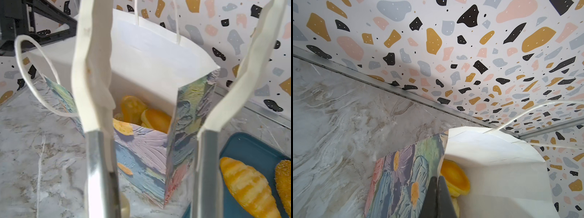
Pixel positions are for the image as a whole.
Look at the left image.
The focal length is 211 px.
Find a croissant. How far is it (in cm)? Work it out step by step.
Pixel: (249, 190)
Opposite edges: (238, 203), (266, 179)
Apparent size = sqrt((266 - 238)^2 + (203 - 179)^2) = 37 px
Actual size: about 6.5 cm
Distance = focal length * actual size / apparent size = 211 * 6.5 / 37 = 37.1 cm
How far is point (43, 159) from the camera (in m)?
0.47
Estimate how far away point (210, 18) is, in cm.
48.9
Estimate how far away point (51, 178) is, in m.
0.45
